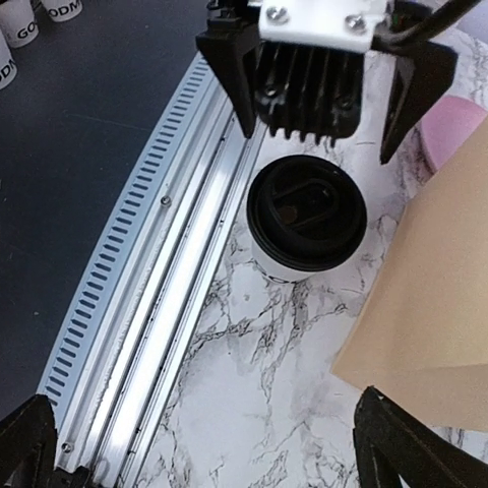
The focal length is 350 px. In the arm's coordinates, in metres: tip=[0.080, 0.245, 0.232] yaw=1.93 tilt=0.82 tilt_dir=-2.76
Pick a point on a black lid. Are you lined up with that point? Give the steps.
Black lid: at (306, 208)
Where the gripper would land if lowered straight down: (209, 386)
Offset right in the picture ≈ 0.068 m
Offset up in the picture ≈ 0.118 m
Picture right, in the arm's axes = (cos(yaw), sin(yaw)) = (cos(1.93), sin(1.93)) = (-0.352, 0.936)
Picture up, in the arm's axes = (-sin(yaw), cos(yaw)) = (-0.936, -0.352)
Move = offset right × picture right + offset up × picture up = 0.068 × (-0.352, 0.936) + 0.118 × (-0.936, -0.352) = (-0.134, 0.022) m
Target = tip + move = (0.080, 0.245) + (-0.134, 0.022) = (-0.054, 0.267) m
Distance to move = √((-0.134)² + 0.022²) = 0.136 m
Lined up (within 0.02 m)? 0.136 ≥ 0.02, so no
